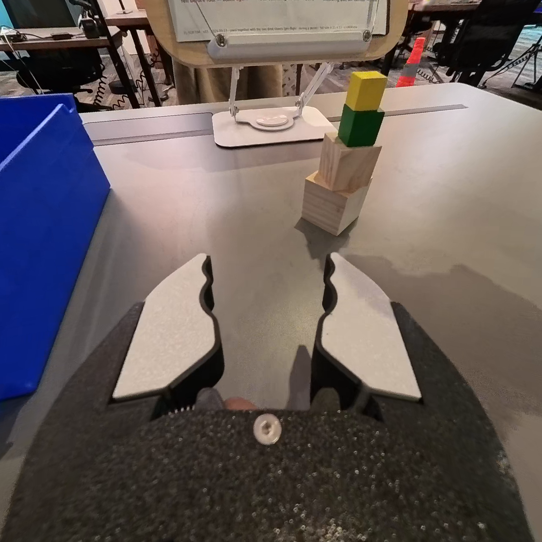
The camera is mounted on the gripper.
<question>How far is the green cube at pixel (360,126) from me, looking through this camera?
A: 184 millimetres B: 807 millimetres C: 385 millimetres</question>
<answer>A</answer>
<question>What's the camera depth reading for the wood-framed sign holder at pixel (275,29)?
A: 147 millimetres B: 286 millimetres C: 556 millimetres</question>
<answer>B</answer>
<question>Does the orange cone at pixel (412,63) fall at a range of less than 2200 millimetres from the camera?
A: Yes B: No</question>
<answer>A</answer>
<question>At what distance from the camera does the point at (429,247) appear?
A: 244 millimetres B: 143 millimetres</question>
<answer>A</answer>
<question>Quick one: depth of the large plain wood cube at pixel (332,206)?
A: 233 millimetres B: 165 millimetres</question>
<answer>A</answer>
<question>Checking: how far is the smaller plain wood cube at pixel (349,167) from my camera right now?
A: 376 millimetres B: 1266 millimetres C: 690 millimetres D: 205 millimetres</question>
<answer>D</answer>
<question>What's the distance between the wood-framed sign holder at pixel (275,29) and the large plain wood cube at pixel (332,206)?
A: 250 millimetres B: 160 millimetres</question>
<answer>A</answer>
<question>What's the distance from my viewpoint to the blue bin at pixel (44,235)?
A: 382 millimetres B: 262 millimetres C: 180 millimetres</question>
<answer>C</answer>
